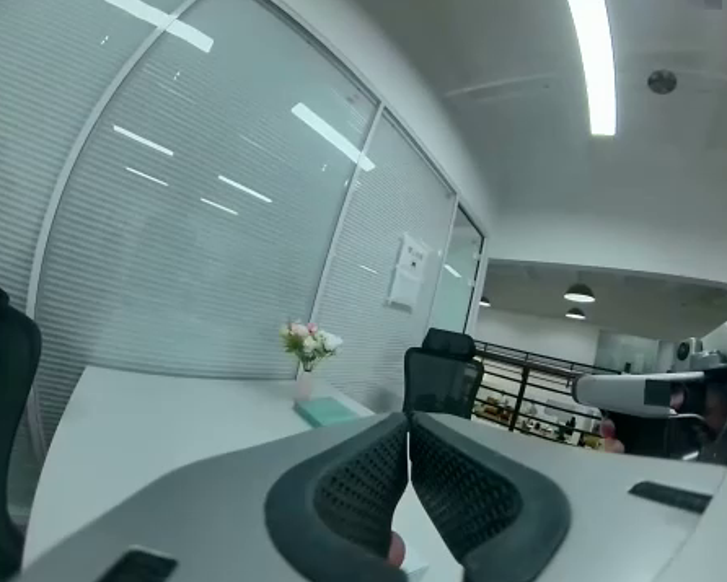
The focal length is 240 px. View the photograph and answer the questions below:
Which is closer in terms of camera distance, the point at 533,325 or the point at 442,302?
the point at 442,302

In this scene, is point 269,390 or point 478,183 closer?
point 269,390

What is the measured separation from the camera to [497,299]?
5.721 meters

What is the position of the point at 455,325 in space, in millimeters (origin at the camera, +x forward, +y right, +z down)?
(2573, 1003, 381)

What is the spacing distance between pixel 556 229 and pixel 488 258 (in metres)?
0.952

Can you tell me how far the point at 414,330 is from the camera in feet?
6.388

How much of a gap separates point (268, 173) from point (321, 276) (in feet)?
1.794

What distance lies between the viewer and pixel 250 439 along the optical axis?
2.045ft

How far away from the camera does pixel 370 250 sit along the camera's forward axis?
1.512 metres

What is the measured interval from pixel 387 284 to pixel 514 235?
2181 mm

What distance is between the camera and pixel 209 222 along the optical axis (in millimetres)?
901

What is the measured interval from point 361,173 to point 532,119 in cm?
234.6

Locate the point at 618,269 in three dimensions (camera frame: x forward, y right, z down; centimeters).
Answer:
(184.5, 274.7, -24.8)

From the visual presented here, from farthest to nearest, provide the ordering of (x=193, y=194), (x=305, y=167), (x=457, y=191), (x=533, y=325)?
(x=533, y=325)
(x=457, y=191)
(x=305, y=167)
(x=193, y=194)

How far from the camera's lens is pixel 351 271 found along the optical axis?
4.674 ft

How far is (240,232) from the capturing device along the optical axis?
99.0 centimetres

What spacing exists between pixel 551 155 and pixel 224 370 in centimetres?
384.0

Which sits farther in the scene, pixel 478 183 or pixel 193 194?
pixel 478 183

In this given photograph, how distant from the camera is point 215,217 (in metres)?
0.915

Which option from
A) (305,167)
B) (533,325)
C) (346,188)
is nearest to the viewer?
(305,167)

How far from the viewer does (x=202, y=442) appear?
54.2cm

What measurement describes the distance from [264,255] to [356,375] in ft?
3.025

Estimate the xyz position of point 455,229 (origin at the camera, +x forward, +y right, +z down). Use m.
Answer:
(2.324, 0.908, -0.630)
